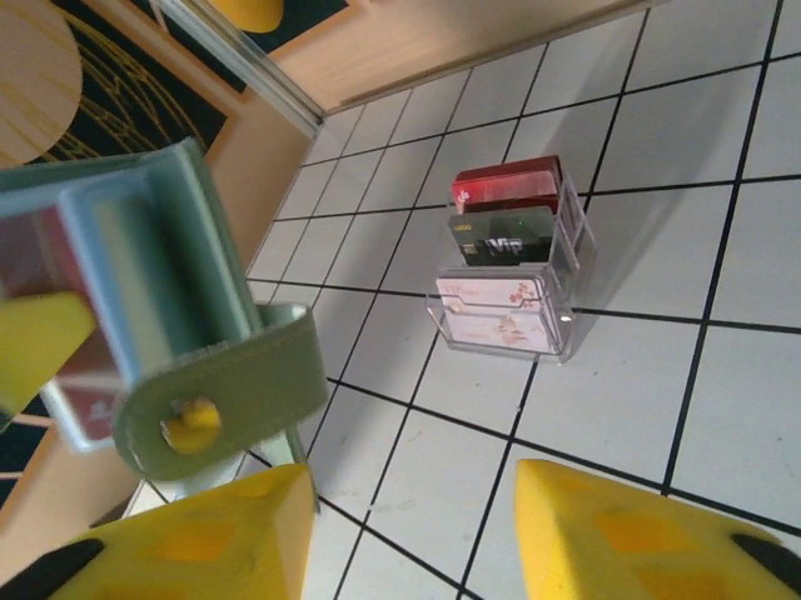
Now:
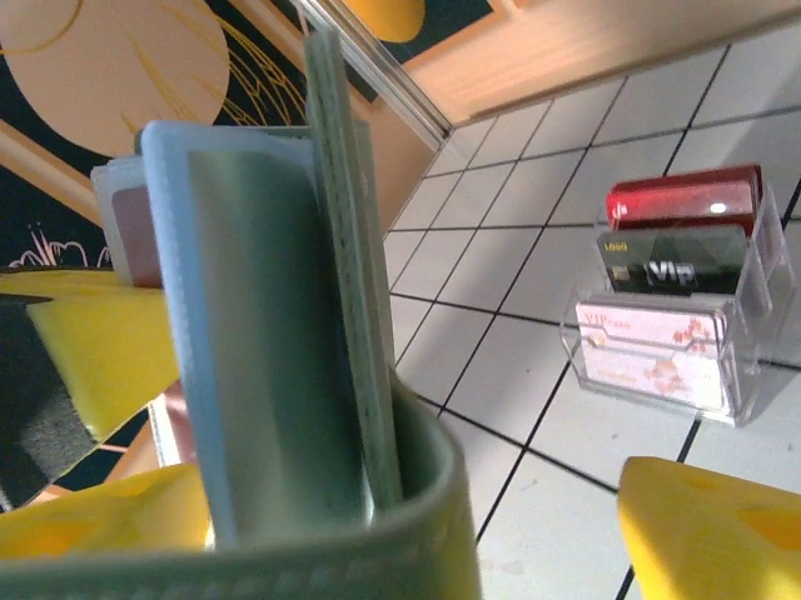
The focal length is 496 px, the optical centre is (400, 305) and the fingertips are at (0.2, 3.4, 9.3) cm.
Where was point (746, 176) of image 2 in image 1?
[549, 166]
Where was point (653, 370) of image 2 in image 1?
[500, 327]
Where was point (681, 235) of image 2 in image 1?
[508, 215]
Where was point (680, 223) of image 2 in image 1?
[508, 204]
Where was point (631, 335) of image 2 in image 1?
[480, 300]
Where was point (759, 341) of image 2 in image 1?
[572, 294]
